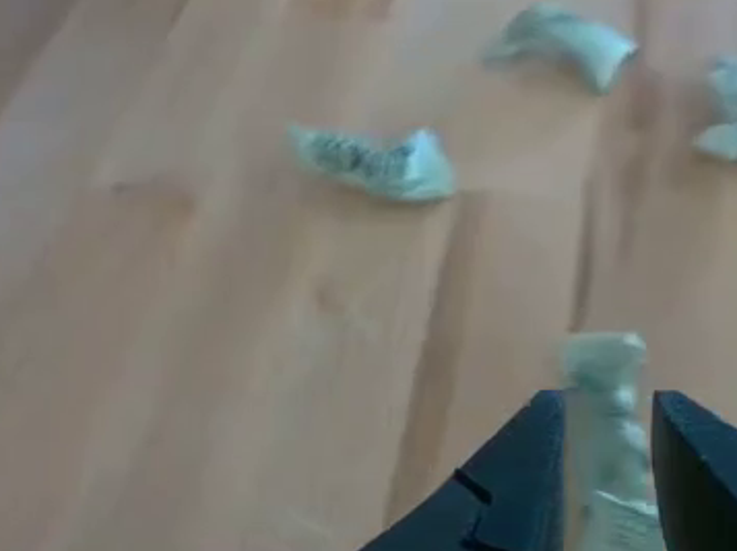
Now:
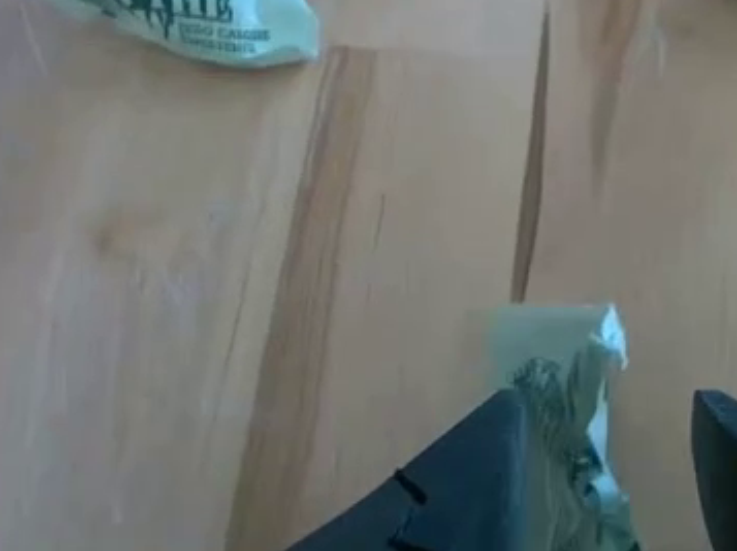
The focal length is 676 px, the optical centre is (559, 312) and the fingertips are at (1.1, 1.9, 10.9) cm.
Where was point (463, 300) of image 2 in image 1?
[541, 331]
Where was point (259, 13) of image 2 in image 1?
[419, 171]
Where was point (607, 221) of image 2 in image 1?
[631, 287]
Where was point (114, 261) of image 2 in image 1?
[330, 309]
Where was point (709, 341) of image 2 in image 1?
[693, 356]
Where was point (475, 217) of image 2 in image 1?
[548, 285]
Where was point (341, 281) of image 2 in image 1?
[466, 322]
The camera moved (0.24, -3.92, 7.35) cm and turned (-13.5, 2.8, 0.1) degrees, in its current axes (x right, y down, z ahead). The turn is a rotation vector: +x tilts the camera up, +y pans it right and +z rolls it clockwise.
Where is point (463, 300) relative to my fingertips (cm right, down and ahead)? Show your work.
In image 1: (541, 331)
Lens distortion: small
Corrected for the turn = (541, 331) rotated by (13.5, -2.8, -0.1) degrees = (507, 170)
Shift in y = 170 − 300 = -130 px
Pixels from centre = 170 − 312 = -142 px
Depth = (focal length × move down − pixels from centre × move ahead) ÷ shift = (676 × (-3.92) − (-142) × 7.35) ÷ (-130) = (-2649.92 − (-1043.7)) ÷ (-130) = -1606.22 ÷ (-130) = 12.4 cm
Right of the camera = (x − centre x) × depth ÷ focal length = (463 − 559) × 12.4 ÷ 676 = -1.8 cm
Down from the camera = (y − centre y) × depth ÷ focal length = (300 − 312) × 12.4 ÷ 676 = -0.2 cm
Offset = (right, down, depth) − fingertips = (-1.8, -0.2, 12.4) − (1.1, 1.9, 10.9) = (-2.9, -2.1, 1.5) cm
Between the fingers? no
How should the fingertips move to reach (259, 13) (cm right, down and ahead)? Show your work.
In image 1: (419, 171)
Lens distortion: small
Corrected for the turn = (419, 171) rotated by (13.5, -2.8, -0.1) degrees = (370, -10)
Shift in x = 370 − 259 = 111 px
Pixels from centre = 370 − 559 = -189 px
Depth = (focal length × move right − pixels from centre × move ahead) ÷ shift = (676 × 0.24 − (-189) × 7.35) ÷ 111 = (162.24 − (-1389.15)) ÷ 111 = 1551.39 ÷ 111 = 14.0 cm
Right of the camera = (x − centre x) × depth ÷ focal length = (259 − 559) × 14.0 ÷ 676 = -6.2 cm
Down from the camera = (y − centre y) × depth ÷ focal length = (13 − 312) × 14.0 ÷ 676 = -6.2 cm
Offset = (right, down, depth) − fingertips = (-6.2, -6.2, 14.0) − (1.1, 1.9, 10.9) = (-7.3, -8.1, 3.1) cm
Between the fingers? no
